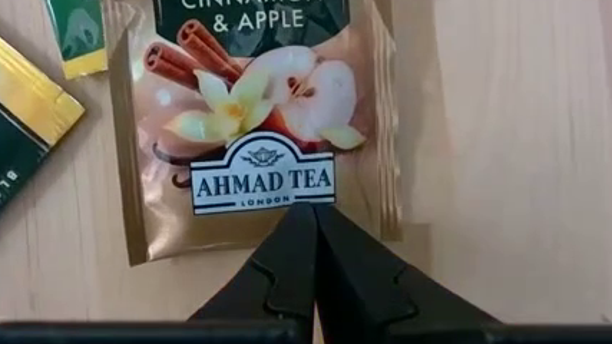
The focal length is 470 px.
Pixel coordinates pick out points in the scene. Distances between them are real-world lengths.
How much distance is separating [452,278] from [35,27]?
93mm

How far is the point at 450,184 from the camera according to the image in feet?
0.298

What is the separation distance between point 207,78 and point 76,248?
0.041 m

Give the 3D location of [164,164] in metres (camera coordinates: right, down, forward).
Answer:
(-0.026, -0.001, 0.083)

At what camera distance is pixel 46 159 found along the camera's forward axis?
0.277ft

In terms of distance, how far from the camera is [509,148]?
0.299 ft

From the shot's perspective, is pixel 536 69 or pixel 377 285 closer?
pixel 377 285

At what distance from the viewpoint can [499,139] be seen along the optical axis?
0.091 metres

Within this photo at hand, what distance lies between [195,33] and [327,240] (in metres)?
0.044

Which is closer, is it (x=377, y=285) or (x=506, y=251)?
(x=377, y=285)

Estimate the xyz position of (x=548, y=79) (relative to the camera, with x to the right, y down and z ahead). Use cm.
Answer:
(4.6, -1.8, 9.1)

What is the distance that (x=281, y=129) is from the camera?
85 mm

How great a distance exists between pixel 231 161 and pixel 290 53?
0.022 metres

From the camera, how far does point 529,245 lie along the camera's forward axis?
0.093 m

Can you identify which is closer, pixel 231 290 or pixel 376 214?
pixel 231 290

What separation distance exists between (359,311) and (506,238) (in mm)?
40

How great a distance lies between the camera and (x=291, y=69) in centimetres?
8.4

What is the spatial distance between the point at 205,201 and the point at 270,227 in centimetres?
1.3

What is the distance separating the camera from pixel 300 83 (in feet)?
0.276

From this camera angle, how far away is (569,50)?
91 millimetres

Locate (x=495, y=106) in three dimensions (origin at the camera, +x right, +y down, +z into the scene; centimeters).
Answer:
(3.6, -1.3, 9.0)
